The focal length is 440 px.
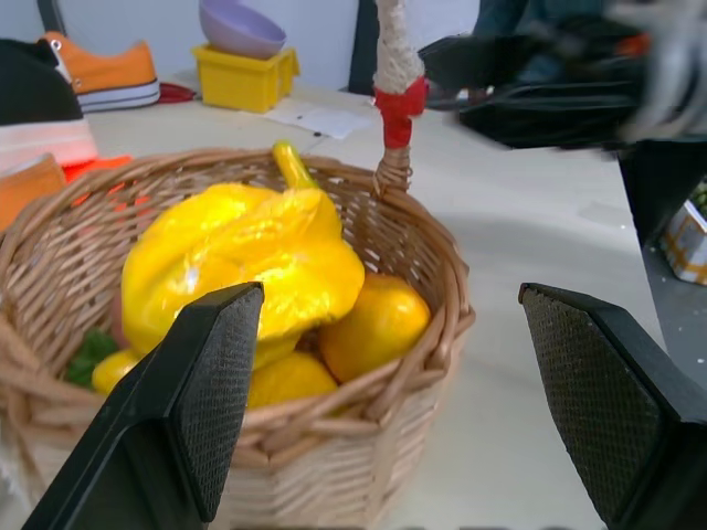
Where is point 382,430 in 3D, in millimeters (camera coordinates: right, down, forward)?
(9, 49, 132)

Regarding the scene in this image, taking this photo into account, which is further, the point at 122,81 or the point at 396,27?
the point at 122,81

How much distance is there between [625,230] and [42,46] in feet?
2.063

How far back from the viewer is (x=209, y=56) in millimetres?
625

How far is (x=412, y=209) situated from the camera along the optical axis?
9.00 inches

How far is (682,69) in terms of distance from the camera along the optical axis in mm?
195

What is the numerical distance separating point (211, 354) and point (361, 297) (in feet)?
0.355

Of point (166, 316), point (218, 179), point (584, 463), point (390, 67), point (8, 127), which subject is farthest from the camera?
point (8, 127)

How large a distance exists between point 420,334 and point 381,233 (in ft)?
0.315

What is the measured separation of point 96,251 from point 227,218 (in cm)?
9.7

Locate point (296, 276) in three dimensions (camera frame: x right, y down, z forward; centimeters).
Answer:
(-2.1, 0.3, 16.3)

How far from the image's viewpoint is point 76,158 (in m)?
0.426

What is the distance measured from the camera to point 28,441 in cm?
12.2

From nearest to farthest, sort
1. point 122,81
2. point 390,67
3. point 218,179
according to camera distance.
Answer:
point 390,67 < point 218,179 < point 122,81

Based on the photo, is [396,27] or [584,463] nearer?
[584,463]

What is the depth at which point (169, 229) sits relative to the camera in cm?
16.7

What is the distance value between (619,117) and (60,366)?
0.973ft

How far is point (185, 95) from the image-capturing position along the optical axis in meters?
0.685

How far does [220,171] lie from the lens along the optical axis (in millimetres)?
254

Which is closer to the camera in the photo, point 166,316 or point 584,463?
point 584,463

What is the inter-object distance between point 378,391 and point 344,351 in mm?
45

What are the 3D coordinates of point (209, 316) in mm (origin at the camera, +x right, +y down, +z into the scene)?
(-26, 9, 78)

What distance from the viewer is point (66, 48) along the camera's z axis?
543 millimetres
